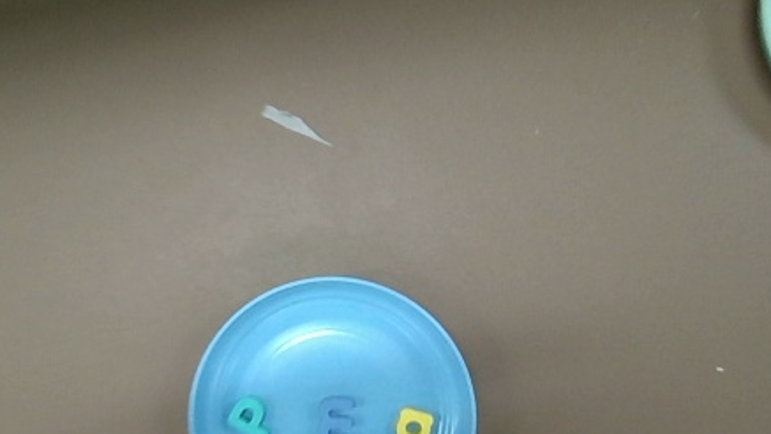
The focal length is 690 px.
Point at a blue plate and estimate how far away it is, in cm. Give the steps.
Location: (334, 413)
Endpoints: (189, 419), (475, 419)
Span in the image = 475 - 189 = 286 px
True span ≈ 19.8 cm
Distance from the camera = focal length · true span / span in the image = 690 · 19.8 / 286 = 47.8 cm
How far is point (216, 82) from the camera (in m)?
0.491
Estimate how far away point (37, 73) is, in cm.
49.4
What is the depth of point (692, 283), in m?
0.486
